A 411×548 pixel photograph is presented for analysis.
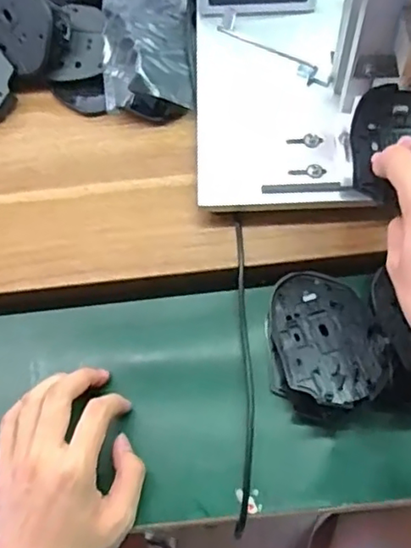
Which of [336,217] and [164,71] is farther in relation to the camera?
[164,71]

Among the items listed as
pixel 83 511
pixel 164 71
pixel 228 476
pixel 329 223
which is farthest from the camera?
pixel 164 71

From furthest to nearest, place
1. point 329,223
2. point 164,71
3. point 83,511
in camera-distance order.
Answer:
point 164,71
point 329,223
point 83,511

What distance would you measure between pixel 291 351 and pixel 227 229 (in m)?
0.112

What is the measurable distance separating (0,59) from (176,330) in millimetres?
294

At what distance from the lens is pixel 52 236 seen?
1.612 ft

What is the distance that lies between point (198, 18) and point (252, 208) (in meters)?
0.211

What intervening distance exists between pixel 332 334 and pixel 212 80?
243 mm

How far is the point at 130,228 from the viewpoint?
1.627ft

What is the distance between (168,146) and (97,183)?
70 millimetres

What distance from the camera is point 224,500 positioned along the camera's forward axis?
42.5cm

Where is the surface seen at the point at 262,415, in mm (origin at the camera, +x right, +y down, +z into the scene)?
(43, 107, 451)

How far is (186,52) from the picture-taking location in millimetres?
551

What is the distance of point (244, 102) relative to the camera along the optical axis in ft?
1.679

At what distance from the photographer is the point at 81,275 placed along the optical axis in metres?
0.478

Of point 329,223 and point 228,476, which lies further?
point 329,223

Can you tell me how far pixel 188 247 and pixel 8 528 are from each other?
0.242 m

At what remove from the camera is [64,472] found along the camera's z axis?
1.233ft

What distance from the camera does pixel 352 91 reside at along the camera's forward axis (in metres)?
0.462

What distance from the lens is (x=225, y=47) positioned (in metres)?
0.549

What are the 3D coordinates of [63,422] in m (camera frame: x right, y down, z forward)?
(-0.096, 0.100, 0.401)

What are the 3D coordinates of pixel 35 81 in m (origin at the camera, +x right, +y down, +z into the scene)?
(-0.156, -0.176, 0.556)

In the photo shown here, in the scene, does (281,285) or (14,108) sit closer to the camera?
(281,285)
